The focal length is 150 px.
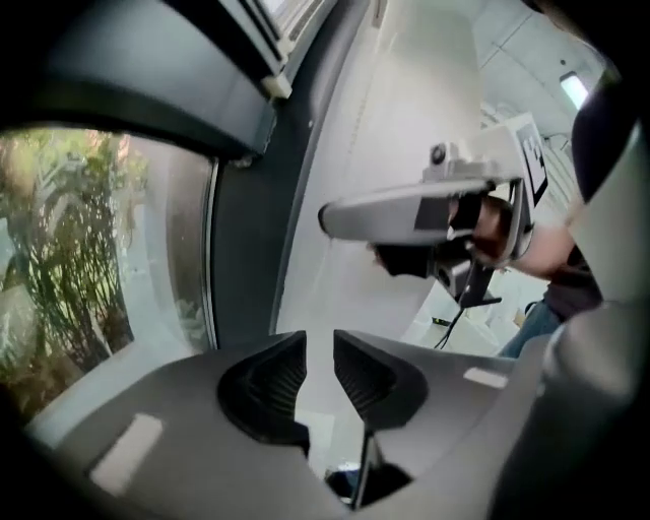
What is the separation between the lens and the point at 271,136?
0.16 meters

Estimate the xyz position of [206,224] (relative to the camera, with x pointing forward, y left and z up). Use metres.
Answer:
(0.210, 0.188, 0.054)

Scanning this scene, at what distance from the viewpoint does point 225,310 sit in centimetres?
25.9

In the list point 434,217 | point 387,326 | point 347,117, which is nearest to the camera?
point 434,217

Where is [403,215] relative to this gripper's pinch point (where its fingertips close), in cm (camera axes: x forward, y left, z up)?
(-3.9, -3.3, 7.5)

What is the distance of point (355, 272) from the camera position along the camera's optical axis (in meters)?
0.23

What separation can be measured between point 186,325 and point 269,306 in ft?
0.93

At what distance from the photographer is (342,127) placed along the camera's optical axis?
6.83 inches

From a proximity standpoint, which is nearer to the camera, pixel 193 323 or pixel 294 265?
pixel 294 265

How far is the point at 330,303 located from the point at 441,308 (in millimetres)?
2181

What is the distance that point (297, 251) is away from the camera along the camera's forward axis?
0.24 metres

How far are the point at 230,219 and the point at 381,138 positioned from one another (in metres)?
0.24

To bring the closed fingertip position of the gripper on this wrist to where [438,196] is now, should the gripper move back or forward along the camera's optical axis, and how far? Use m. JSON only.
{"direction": "back", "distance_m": 0.048}

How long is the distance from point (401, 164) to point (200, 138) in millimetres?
244

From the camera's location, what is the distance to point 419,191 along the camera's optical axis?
64mm

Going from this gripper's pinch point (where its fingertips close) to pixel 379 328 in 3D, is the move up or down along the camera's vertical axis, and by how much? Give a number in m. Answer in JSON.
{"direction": "down", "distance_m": 0.070}

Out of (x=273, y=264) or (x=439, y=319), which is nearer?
(x=273, y=264)

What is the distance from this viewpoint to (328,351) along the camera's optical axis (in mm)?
285

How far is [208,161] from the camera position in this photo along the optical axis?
0.17 meters

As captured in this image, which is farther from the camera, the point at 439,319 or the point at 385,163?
the point at 439,319

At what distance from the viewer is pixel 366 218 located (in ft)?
0.25

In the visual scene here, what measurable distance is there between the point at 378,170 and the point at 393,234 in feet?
0.51

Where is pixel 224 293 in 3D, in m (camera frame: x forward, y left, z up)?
(0.246, 0.178, -0.063)

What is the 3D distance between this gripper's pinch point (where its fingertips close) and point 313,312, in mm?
160

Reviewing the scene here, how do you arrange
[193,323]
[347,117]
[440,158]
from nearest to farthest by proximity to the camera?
[440,158]
[347,117]
[193,323]

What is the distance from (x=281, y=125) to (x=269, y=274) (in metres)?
0.20

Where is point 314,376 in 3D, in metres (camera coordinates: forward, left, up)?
(0.319, 0.021, -0.289)
